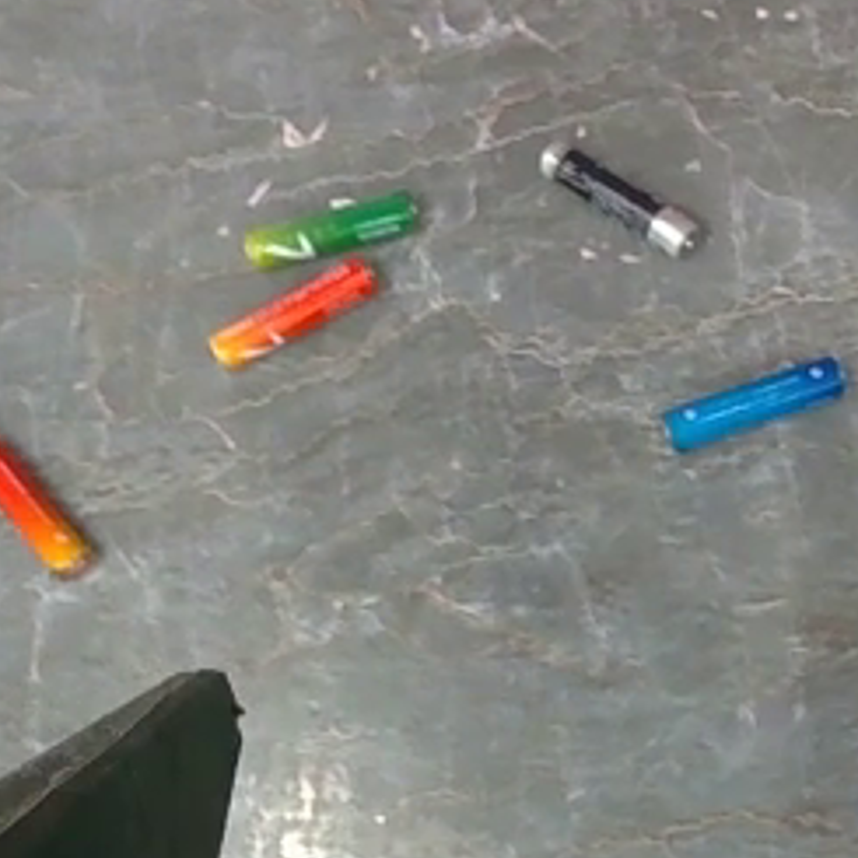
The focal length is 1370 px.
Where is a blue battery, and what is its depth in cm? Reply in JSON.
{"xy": [695, 425], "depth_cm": 32.1}
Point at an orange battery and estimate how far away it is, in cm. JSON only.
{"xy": [344, 285], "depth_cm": 33.5}
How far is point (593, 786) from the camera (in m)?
0.315
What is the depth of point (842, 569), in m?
0.319
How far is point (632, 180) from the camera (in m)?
0.343
